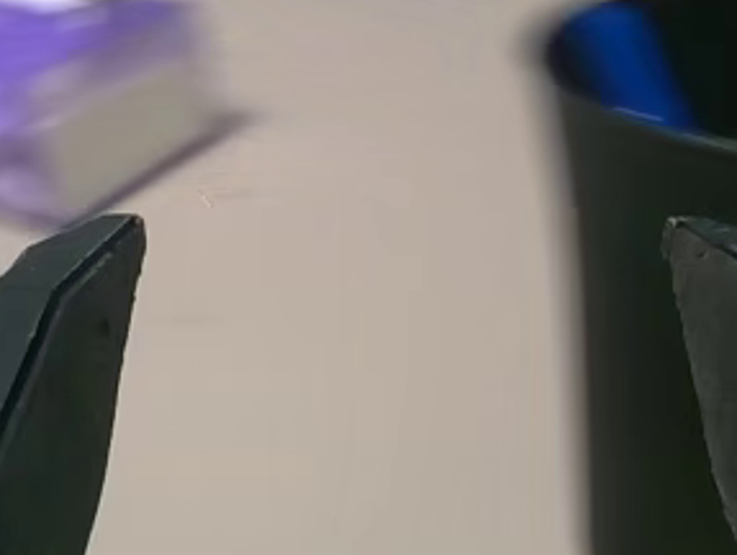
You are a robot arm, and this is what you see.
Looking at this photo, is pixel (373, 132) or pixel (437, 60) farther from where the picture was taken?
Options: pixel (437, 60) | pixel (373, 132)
pixel (437, 60)

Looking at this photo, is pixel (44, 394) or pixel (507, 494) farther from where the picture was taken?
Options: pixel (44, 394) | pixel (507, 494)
pixel (507, 494)

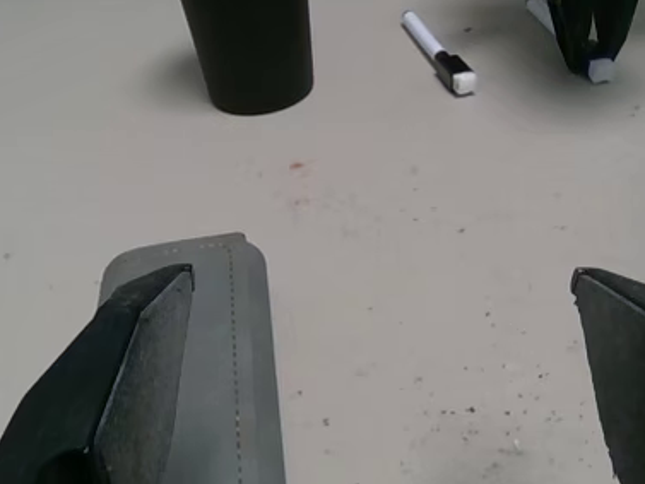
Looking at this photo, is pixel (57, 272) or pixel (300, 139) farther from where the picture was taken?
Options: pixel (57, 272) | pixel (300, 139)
pixel (300, 139)

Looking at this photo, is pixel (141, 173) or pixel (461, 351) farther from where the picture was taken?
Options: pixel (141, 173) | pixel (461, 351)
pixel (141, 173)

